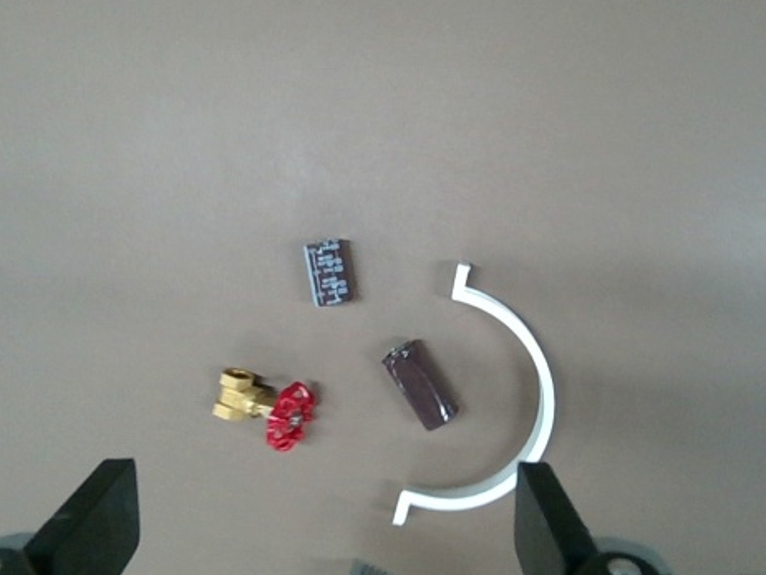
The distance from the fingertips to the red-handled brass valve is 13 inches.
To be in line with the dark brown cylinder, the fingertips should slide 2 inches to the right.
The distance separating the white curved bracket from the fingertips is 13 inches.
To face the small dark chip-like block head-on, the arm should shift in its camera frame up.
The axial distance from the jaws to the small dark chip-like block is 12 inches.
